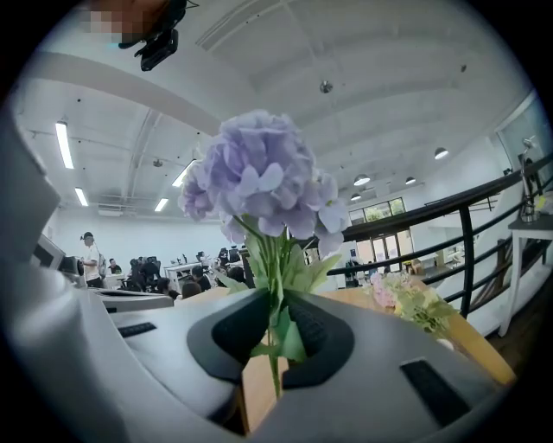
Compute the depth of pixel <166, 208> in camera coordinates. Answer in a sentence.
I'd say 4.59 m.
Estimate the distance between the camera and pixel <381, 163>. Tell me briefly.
Somewhere near 4.28 m.
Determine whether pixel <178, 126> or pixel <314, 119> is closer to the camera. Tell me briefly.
Closer: pixel <178, 126>
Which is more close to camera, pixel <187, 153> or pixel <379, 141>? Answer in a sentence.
Pixel <187, 153> sits closer.
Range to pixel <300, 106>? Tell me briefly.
Around 2.21 m.
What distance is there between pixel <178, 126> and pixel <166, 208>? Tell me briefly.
Estimated: 4.09 m.
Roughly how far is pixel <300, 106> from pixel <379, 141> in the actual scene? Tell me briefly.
3.10 m
